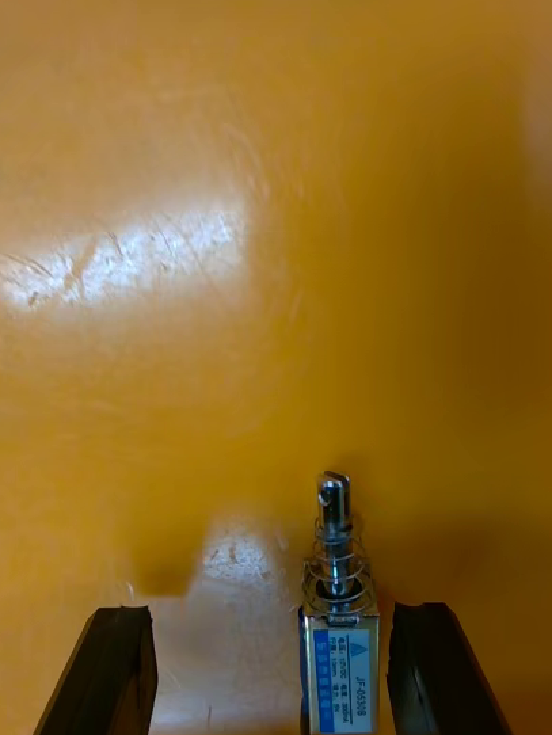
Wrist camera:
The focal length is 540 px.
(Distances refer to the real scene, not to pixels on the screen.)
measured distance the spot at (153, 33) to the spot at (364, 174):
4.1 cm.
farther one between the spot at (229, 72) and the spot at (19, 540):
The spot at (19, 540).
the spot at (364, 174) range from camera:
8.9 cm.
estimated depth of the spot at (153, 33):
8.5 cm.
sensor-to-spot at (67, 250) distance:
9.4 cm.
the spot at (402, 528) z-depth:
10.6 cm.
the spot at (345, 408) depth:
10.0 cm.
